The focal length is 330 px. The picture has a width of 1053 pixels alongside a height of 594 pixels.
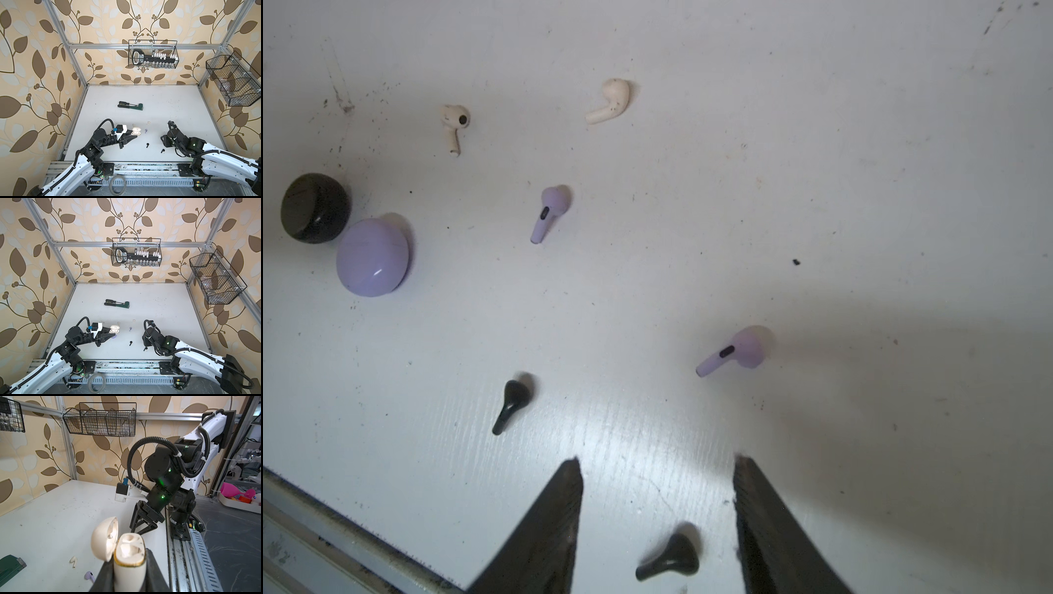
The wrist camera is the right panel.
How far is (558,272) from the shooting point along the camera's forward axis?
197mm

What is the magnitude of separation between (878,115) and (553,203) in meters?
0.18

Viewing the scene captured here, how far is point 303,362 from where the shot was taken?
0.808ft

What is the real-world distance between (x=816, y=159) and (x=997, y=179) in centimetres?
7.3

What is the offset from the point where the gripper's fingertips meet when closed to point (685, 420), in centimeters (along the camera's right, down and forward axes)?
(1.5, 0.8, 7.1)

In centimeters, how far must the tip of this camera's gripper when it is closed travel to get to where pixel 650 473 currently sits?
7.9

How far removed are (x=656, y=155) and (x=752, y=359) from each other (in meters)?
0.12

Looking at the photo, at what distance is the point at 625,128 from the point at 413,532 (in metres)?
0.26

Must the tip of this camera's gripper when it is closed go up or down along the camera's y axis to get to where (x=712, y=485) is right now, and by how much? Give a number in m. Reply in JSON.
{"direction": "down", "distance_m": 0.034}

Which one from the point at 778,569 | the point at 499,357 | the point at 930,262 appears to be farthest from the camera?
the point at 499,357

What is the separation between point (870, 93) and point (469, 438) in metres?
0.28

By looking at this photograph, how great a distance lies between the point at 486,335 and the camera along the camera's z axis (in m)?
0.20

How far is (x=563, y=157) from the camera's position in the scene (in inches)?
8.12

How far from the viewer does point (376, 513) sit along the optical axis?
210 mm

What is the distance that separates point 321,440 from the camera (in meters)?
0.23

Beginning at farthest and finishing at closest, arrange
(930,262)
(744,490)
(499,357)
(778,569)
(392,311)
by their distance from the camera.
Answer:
(392,311) > (499,357) > (930,262) > (744,490) > (778,569)

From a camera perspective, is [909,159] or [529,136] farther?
[529,136]

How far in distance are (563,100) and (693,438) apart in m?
0.20

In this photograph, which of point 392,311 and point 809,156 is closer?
point 809,156

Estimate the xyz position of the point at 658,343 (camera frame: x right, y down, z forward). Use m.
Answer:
(0.000, 0.023, 0.175)

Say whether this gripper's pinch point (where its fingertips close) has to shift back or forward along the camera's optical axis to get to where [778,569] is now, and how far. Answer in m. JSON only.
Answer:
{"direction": "back", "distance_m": 0.032}

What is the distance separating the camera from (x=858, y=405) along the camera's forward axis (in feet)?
0.49

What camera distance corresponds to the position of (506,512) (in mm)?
186

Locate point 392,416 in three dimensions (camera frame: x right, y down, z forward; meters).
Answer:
(-0.176, 0.073, 0.217)

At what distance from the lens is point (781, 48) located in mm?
178

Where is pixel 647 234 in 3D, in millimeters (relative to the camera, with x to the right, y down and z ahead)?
(-6, -33, 185)

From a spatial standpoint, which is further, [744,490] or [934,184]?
[934,184]
